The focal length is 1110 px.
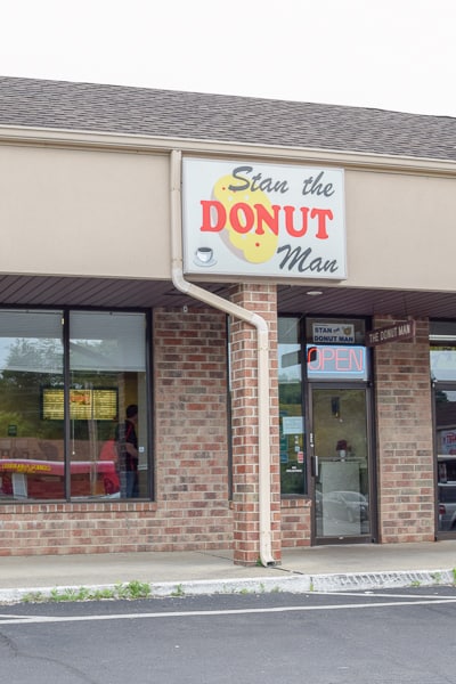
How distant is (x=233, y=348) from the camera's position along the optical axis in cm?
1255

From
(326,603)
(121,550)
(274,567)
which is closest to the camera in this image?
(326,603)

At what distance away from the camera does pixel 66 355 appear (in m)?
14.3

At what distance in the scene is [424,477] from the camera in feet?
51.2

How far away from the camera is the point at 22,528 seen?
13.7 metres

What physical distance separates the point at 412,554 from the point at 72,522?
13.9ft

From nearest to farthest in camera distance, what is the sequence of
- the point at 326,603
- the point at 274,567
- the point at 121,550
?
the point at 326,603 → the point at 274,567 → the point at 121,550

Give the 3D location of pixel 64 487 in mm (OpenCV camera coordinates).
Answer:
(-2075, 1843, 14086)

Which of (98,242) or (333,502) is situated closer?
(98,242)

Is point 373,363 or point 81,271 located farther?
point 373,363

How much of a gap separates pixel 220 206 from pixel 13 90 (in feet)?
13.8

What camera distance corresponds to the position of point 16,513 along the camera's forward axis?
45.1ft

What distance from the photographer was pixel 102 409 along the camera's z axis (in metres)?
14.5

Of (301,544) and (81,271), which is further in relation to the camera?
(301,544)

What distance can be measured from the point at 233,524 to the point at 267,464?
5.74ft

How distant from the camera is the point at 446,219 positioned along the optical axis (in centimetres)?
1296

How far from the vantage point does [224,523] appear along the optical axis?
47.9 feet

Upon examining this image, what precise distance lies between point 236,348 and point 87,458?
3.03 m

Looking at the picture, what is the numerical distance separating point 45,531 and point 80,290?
3.10 meters

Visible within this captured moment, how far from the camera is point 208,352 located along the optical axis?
14.9 m

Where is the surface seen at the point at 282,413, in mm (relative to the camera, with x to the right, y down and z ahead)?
(738, 971, 15133)

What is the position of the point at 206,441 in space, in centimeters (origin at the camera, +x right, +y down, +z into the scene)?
(-28, 132, 1468)

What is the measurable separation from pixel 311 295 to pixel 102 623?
5906 millimetres
